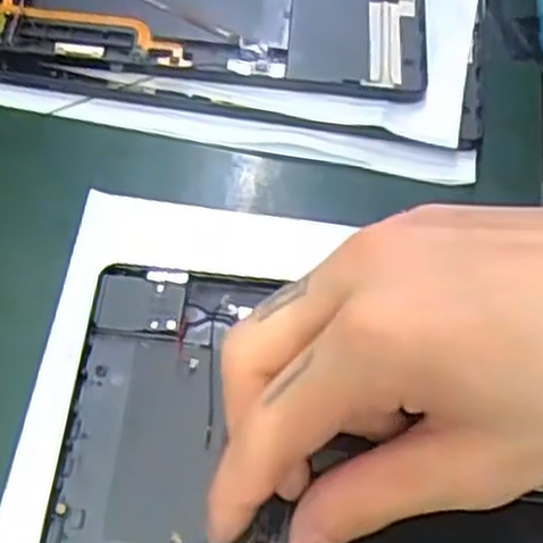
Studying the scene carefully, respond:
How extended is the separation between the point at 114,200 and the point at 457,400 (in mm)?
158

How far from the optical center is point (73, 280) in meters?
0.301

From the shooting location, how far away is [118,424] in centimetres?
27.9

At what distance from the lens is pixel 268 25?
1.209 ft

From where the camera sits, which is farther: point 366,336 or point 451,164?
point 451,164

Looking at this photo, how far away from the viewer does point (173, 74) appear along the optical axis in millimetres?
349

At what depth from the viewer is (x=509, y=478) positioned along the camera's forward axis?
0.221 meters

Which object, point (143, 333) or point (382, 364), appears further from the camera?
point (143, 333)

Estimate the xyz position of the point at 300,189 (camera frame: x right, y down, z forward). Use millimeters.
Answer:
(11, -32, 341)

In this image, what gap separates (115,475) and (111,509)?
0.035 ft

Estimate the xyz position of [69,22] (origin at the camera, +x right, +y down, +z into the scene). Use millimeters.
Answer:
(-84, -103, 355)

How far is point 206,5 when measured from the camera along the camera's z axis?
372mm

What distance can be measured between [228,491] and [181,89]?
17.5 cm

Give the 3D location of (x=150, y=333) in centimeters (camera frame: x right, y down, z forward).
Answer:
(-4.0, 2.1, 29.3)

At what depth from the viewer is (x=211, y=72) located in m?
0.349

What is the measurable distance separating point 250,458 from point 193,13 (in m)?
0.213

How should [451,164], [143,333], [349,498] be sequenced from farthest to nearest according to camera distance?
[451,164] → [143,333] → [349,498]

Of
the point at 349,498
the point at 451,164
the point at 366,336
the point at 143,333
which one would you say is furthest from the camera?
the point at 451,164

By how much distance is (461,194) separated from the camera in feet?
1.118

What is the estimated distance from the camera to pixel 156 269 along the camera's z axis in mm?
303

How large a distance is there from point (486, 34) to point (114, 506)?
259mm

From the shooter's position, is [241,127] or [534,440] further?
[241,127]

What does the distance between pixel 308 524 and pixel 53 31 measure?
223 mm
